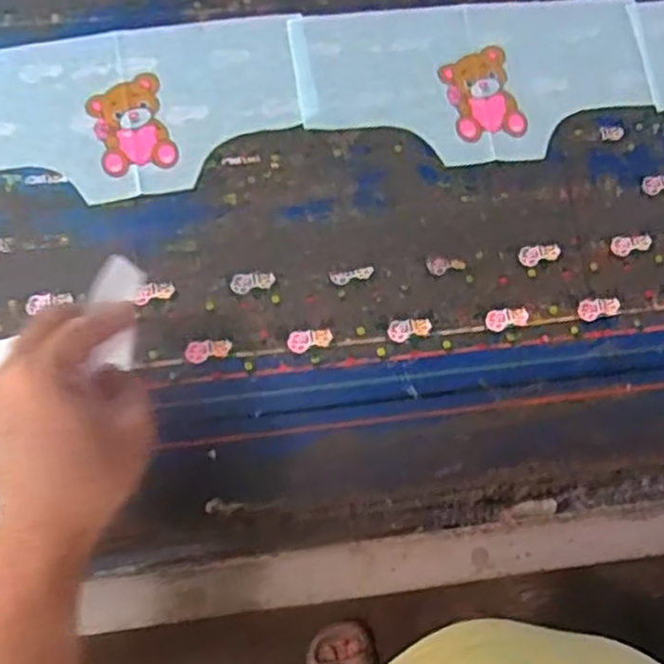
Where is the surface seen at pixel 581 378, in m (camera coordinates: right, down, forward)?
(0.191, 0.036, 0.553)

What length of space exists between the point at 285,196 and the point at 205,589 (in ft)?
1.014

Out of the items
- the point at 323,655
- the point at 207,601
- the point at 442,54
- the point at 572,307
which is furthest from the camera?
the point at 323,655

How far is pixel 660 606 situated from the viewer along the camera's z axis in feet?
5.299

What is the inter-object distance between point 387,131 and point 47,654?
460 millimetres

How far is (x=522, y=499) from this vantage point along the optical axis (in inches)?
22.28

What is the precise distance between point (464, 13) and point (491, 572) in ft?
1.555

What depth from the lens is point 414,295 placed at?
0.576 metres

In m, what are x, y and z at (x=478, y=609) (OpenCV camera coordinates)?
(0.278, 0.527, 1.341)

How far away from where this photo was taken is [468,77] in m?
0.643

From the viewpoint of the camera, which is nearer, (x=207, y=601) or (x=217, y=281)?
(x=207, y=601)

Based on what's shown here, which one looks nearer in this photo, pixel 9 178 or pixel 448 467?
pixel 448 467

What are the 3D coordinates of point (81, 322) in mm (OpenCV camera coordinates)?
(-142, -4, 430)

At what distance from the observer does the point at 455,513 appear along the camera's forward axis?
59.8 cm

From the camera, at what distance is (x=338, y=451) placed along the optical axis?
1.802 feet

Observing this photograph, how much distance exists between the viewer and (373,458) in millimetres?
548

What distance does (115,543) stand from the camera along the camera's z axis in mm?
555

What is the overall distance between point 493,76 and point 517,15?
69 millimetres

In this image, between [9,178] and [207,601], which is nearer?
[207,601]

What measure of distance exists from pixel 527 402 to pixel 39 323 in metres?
0.339

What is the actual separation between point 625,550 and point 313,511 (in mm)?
232

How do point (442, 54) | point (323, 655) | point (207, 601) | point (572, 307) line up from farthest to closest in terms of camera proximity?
point (323, 655) > point (442, 54) > point (572, 307) > point (207, 601)

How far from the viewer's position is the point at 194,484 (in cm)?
54.3
